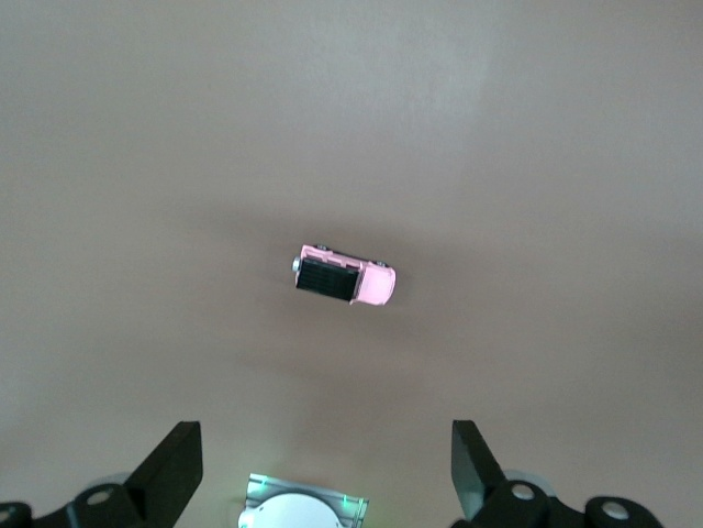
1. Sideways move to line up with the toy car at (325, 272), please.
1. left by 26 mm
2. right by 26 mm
1
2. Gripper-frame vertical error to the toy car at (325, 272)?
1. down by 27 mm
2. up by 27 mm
2
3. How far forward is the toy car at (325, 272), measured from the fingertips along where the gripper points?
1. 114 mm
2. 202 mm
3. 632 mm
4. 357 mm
4
